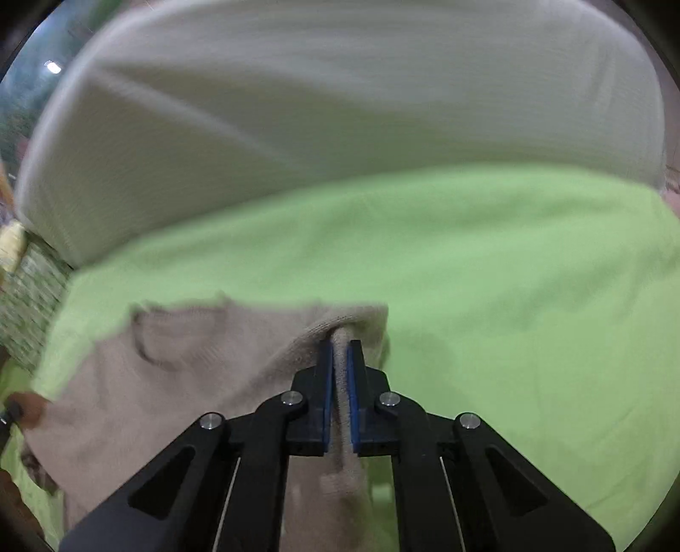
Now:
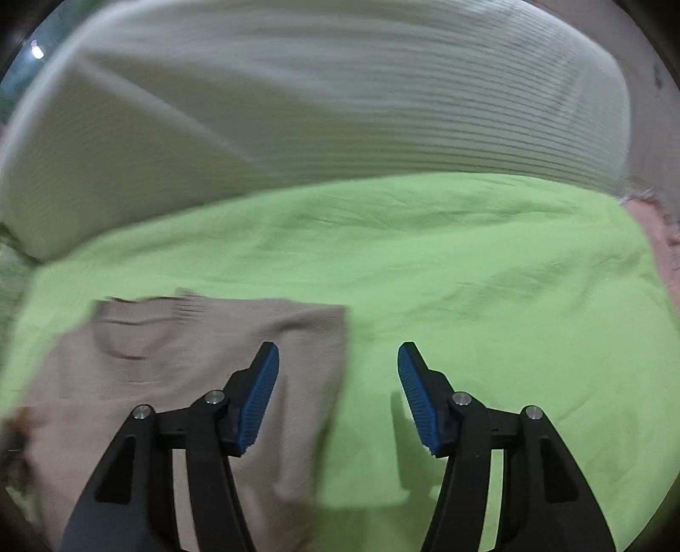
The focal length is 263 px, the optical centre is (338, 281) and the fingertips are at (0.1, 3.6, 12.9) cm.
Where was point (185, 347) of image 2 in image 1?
[226, 352]
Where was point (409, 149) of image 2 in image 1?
[445, 141]
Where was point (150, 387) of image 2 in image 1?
[191, 392]
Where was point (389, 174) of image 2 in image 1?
[427, 167]
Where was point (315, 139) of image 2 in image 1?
[347, 134]
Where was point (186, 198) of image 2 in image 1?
[219, 200]
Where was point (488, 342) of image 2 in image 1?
[537, 350]
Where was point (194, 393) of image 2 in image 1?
[237, 399]
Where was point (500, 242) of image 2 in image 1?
[546, 241]
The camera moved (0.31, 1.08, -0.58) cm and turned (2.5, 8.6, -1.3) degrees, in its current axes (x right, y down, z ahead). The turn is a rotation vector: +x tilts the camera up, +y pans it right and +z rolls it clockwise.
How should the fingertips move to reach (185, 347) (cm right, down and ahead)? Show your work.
In image 1: (226, 352)
Lens distortion: too large to triangulate
Estimated depth ≈ 18.0 cm
Right of the camera ≈ -12.2 cm
Down from the camera ≈ 5.3 cm
From the fingertips = (right, down, depth) - fingertips = (-12.2, 5.3, 18.0) - (0.1, 3.6, 12.9) = (-12.3, 1.7, 5.1) cm
Between the fingers? no
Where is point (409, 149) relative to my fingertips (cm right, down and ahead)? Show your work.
In image 1: (445, 141)
Lens distortion: too large to triangulate
Estimated depth ≈ 22.8 cm
Right of the camera ≈ 6.9 cm
Down from the camera ≈ -13.0 cm
From the fingertips = (right, down, depth) - fingertips = (6.9, -13.0, 22.8) - (0.1, 3.6, 12.9) = (6.8, -16.6, 9.9) cm
Between the fingers? no
